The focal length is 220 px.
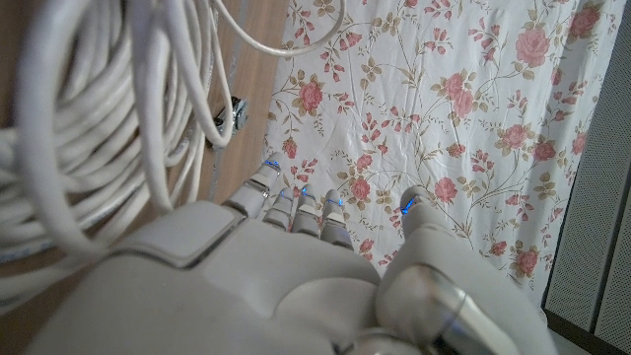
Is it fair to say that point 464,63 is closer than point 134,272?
No

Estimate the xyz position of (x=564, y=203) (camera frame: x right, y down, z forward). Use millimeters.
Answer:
(692, 48, 620)

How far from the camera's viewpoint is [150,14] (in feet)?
0.209

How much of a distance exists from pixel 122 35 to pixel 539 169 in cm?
84.6

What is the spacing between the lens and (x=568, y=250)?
1121 mm

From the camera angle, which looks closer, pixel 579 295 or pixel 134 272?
pixel 134 272

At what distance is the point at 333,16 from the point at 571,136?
68.2 centimetres

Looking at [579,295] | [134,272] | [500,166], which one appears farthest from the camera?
[579,295]

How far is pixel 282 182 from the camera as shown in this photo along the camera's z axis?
0.537 m

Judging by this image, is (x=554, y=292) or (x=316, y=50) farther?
(x=554, y=292)

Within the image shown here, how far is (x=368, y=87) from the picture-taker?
0.533 meters

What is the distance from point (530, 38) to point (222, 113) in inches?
29.18

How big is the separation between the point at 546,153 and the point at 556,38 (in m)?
0.259

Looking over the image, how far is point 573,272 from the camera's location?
3.605ft

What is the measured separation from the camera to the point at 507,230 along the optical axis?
595 millimetres

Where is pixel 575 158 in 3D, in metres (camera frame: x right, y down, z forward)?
(0.698, -0.068, 0.599)

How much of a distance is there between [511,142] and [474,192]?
0.483 feet

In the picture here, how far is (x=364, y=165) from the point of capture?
554 millimetres

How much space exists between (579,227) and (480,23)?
1182mm

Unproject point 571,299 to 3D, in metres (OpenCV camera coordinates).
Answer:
(1.254, 0.525, 1.093)

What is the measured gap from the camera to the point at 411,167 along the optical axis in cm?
56.5

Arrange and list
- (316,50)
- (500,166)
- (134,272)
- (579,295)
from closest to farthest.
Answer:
1. (134,272)
2. (316,50)
3. (500,166)
4. (579,295)

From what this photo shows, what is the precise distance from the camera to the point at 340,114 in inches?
21.07
